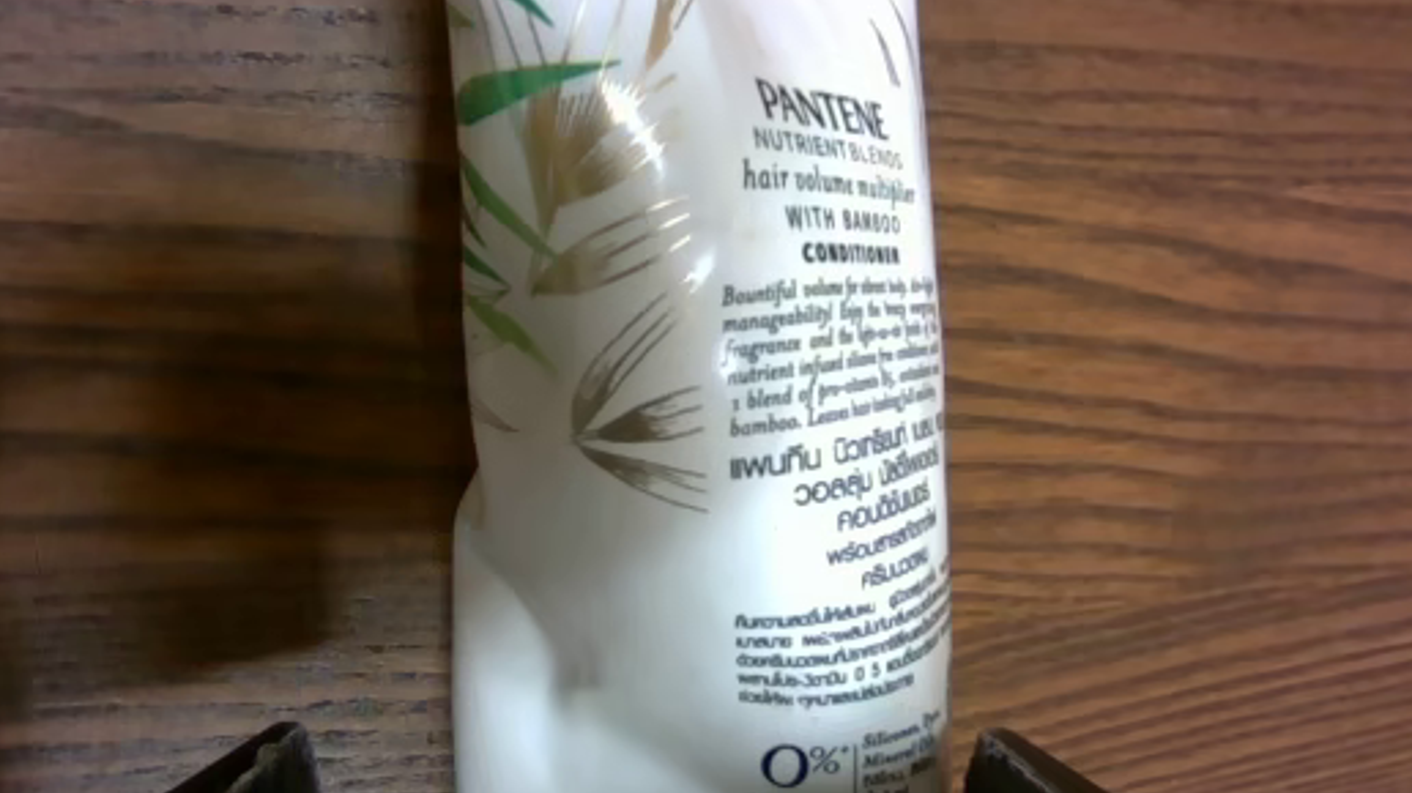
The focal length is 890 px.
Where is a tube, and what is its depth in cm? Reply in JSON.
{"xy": [704, 540], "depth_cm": 8.1}
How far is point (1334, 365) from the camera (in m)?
0.161
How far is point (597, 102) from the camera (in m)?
0.073
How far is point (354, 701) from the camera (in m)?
0.116
